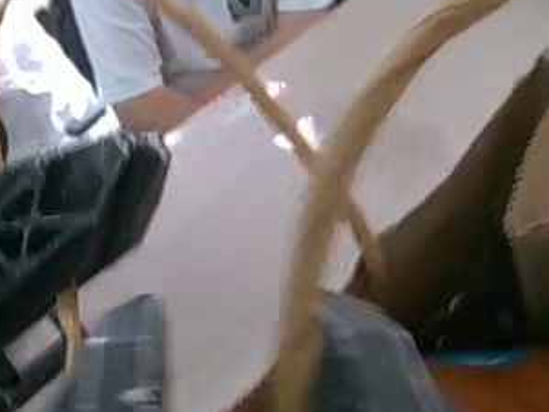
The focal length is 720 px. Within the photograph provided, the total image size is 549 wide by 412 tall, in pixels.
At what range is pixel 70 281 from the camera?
6.81 inches

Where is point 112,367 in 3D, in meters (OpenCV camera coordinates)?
(-0.017, 0.017, 0.072)

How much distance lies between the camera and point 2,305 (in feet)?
0.548

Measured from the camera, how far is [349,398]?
73 millimetres

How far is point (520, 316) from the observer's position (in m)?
0.244

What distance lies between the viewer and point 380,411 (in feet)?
0.228

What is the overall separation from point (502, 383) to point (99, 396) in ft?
0.580

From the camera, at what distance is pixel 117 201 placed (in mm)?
169

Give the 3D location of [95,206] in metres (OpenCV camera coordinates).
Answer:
(-0.042, 0.000, 0.166)

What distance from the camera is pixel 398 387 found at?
0.238 feet

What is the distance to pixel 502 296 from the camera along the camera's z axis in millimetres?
238

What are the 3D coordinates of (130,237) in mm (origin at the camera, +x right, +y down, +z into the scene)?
(-37, 8, 180)

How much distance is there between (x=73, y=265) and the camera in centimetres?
17.2

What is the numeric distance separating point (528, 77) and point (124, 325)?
0.124 meters
